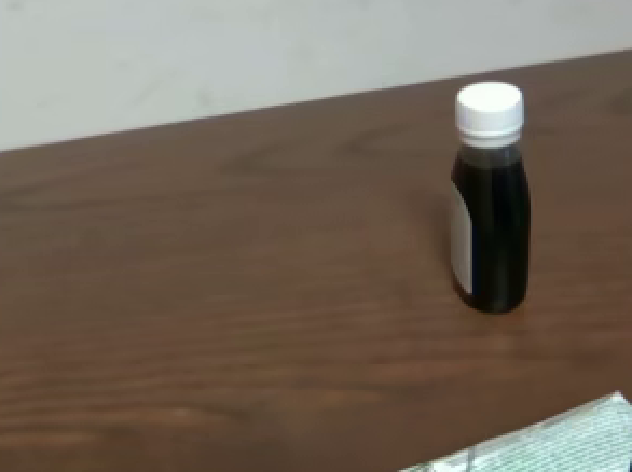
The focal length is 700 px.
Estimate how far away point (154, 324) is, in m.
0.39
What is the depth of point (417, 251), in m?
0.41
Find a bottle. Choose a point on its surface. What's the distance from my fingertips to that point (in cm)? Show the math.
Where the fingertips would meet: pixel (275, 450), depth ≈ 9.5 cm
Bottle: pixel (490, 207), depth ≈ 32.9 cm
Ahead = object depth − fingertip depth = 32.9 − 9.5 = 23.4 cm
Right of the fingertips ≈ 9.9 cm
Down from the fingertips ≈ -3.1 cm
Straight-line distance = √(ahead² + right² + down²) = √(23.4² + 9.9² + (-3.1)²) = 25.6 cm
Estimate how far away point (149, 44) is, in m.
0.58
